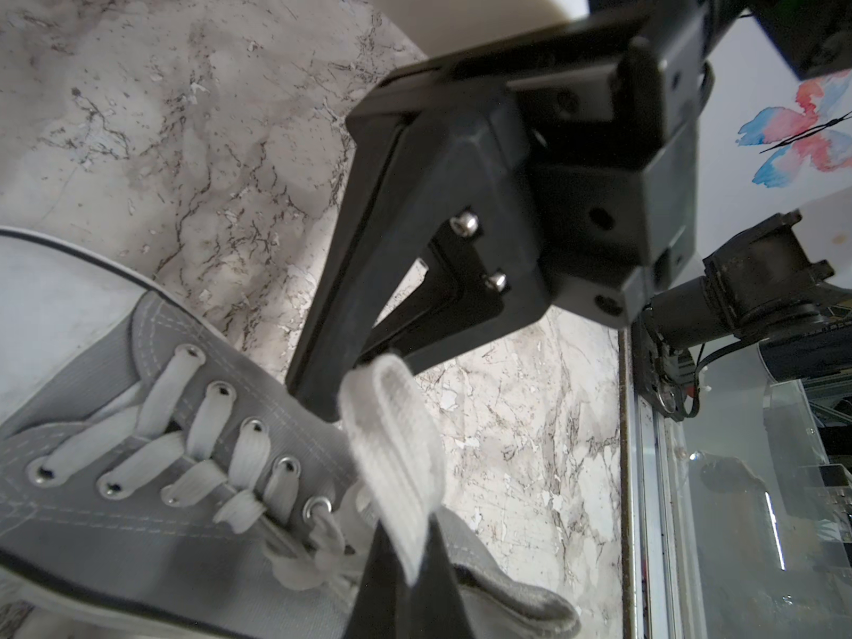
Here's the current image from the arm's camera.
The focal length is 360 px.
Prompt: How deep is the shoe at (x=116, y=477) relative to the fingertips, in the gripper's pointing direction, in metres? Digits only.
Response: 0.012

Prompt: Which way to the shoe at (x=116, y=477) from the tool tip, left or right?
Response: left

